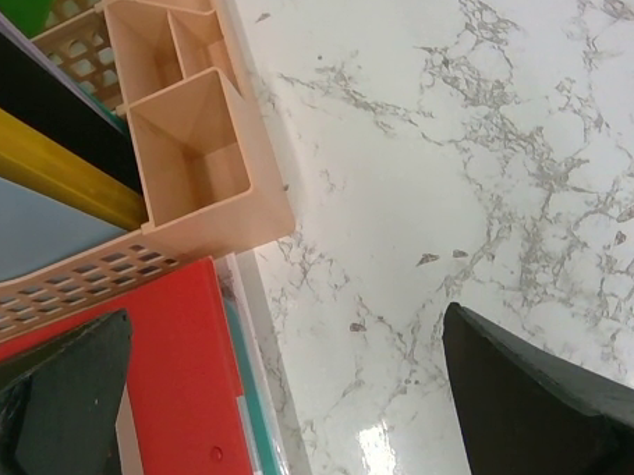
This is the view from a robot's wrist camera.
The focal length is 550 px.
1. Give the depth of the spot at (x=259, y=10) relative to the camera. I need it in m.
0.429
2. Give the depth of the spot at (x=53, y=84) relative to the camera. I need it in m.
0.273
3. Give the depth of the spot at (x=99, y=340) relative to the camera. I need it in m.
0.123
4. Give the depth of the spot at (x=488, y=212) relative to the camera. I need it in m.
0.351
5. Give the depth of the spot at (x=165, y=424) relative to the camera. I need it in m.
0.324
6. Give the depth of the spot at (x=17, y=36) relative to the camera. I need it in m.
0.250
